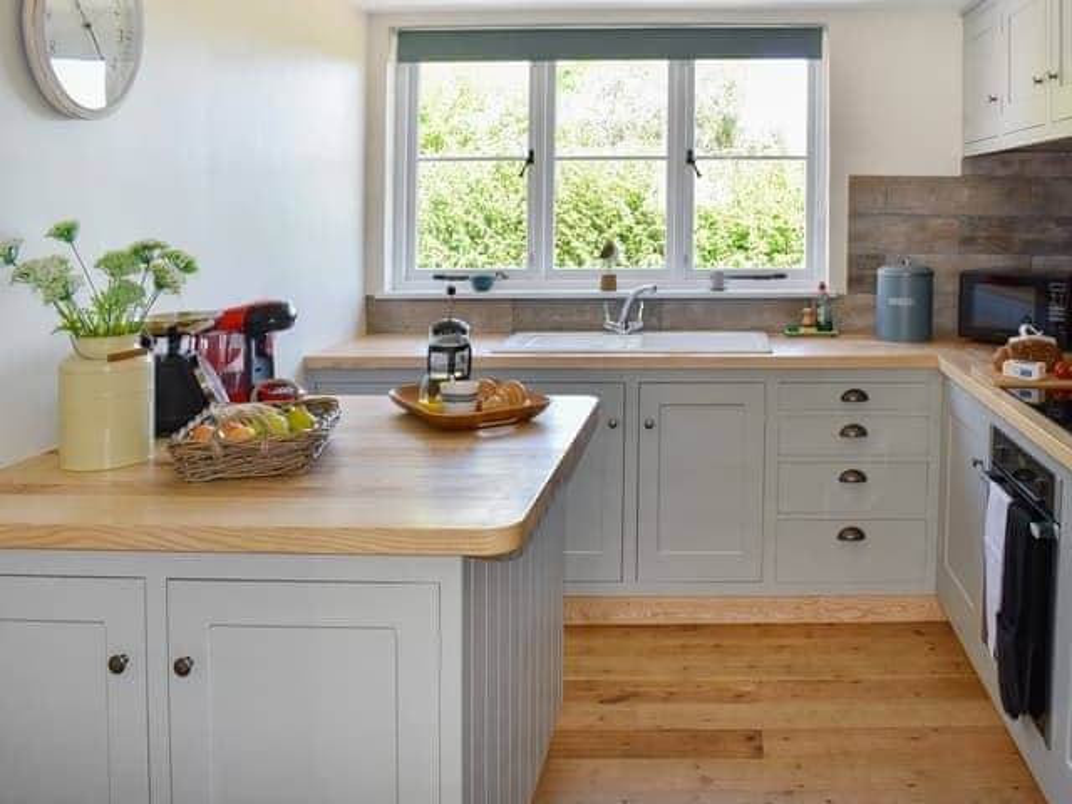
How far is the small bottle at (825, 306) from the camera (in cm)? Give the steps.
Edge pixels: (822, 281), (825, 332)
Actual size ≈ 18.6 cm
Size in pixels = √((825 - 822)² + (332 - 281)²) = 51 px
Focal length ≈ 1310 px
Depth = focal length · actual size / size in pixels = 1310 · 18.6 / 51 = 477.8 cm
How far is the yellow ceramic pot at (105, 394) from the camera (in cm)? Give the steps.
Edge pixels: (105, 337), (105, 470)
Actual size ≈ 22.7 cm
Size in pixels = 470 - 337 = 133 px
Depth = focal length · actual size / size in pixels = 1310 · 22.7 / 133 = 223.6 cm
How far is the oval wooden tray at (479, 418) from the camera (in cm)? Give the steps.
Edge pixels: (388, 394), (550, 403)
Actual size ≈ 33.9 cm
Size in pixels = √((550 - 388)² + (403 - 394)²) = 162 px
Depth = focal length · actual size / size in pixels = 1310 · 33.9 / 162 = 274.1 cm
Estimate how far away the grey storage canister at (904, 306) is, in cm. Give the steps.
Edge pixels: (905, 260), (905, 343)
Actual size ≈ 28.2 cm
Size in pixels = 343 - 260 = 83 px
Depth = focal length · actual size / size in pixels = 1310 · 28.2 / 83 = 445.1 cm
